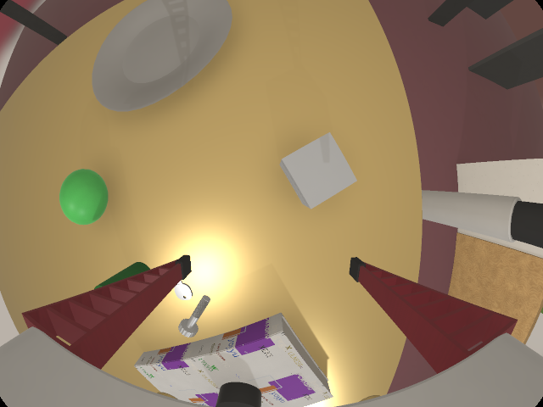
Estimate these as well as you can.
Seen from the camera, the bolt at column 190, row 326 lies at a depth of 20.6 centimetres.
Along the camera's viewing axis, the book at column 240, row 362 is 18.9 centimetres out.
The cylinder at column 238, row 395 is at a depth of 17.0 centimetres.
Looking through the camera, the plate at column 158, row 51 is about 18.9 centimetres away.
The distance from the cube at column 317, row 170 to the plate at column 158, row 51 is 25.2 centimetres.
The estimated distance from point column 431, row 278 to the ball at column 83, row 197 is 160.0 centimetres.
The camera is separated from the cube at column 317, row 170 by 16.1 centimetres.
